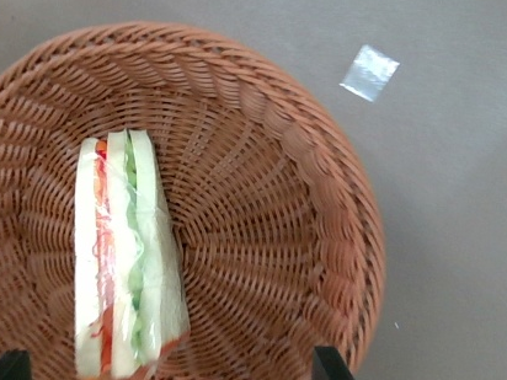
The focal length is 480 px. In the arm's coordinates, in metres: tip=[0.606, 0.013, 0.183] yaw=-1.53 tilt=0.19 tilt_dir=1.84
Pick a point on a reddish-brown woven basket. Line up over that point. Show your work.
Reddish-brown woven basket: at (286, 186)
Where the gripper would land: (231, 203)
Gap right in the image ≈ 0.038 m
Gap up in the image ≈ 0.013 m
Image right, in the arm's axes = (cos(yaw), sin(yaw)) = (cos(-1.53), sin(-1.53)) = (0.041, -0.999)
Image up, in the arm's axes = (-sin(yaw), cos(yaw)) = (0.999, 0.041)
Move = gap right × image right + gap up × image up = 0.038 × (0.041, -0.999) + 0.013 × (0.999, 0.041) = (0.015, -0.037) m
Goal = tip + move = (0.606, 0.013) + (0.015, -0.037) = (0.621, -0.024) m
Length of the move = √(0.015² + (-0.037)²) = 0.040 m
Lined up before moving (within 0.02 m)? 0.040 ≥ 0.02, so no
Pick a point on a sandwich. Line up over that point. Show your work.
Sandwich: at (123, 253)
Where the gripper would land: (231, 203)
Gap right in the image ≈ -0.050 m
Gap up in the image ≈ -0.010 m
Image right, in the arm's axes = (cos(yaw), sin(yaw)) = (cos(-1.53), sin(-1.53)) = (0.041, -0.999)
Image up, in the arm's axes = (-sin(yaw), cos(yaw)) = (0.999, 0.041)
Move = gap right × image right + gap up × image up = -0.050 × (0.041, -0.999) + (-0.010) × (0.999, 0.041) = (-0.012, 0.050) m
Goal = tip + move = (0.606, 0.013) + (-0.012, 0.050) = (0.594, 0.063) m
Length of the move = √((-0.012)² + 0.050²) = 0.051 m
Lined up before moving (within 0.02 m)? 0.051 ≥ 0.02, so no
